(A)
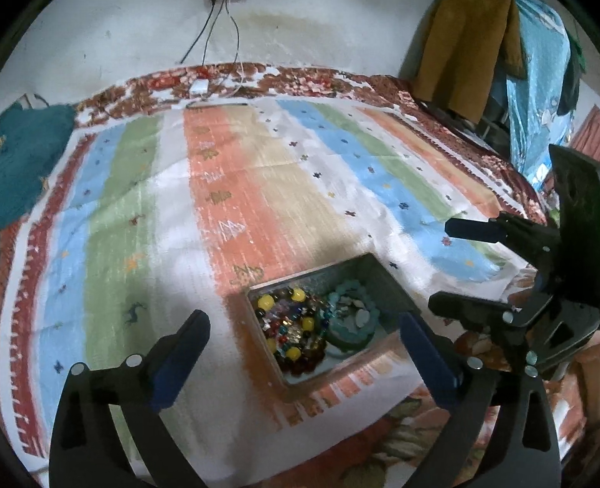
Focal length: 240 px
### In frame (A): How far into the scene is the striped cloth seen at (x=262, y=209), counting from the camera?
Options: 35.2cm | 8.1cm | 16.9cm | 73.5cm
35.2cm

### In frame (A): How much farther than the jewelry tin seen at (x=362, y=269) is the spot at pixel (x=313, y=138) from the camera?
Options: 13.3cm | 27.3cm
27.3cm

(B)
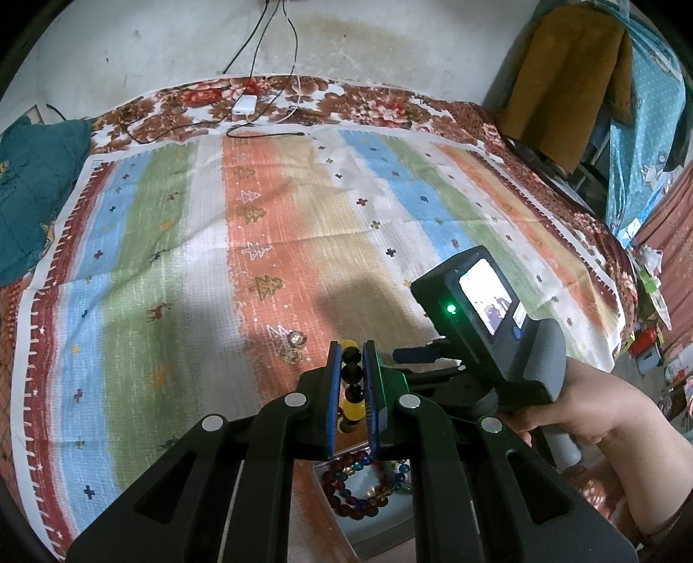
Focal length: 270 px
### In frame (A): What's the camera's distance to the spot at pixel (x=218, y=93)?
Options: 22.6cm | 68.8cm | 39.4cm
68.8cm

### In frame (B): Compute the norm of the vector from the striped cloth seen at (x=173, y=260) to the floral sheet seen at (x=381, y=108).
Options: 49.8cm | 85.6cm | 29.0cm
85.6cm

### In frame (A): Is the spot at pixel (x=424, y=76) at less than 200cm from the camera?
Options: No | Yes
Yes

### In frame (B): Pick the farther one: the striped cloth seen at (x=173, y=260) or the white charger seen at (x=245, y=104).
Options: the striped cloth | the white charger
the white charger

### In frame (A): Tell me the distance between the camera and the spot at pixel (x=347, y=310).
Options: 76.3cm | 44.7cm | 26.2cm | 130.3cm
26.2cm

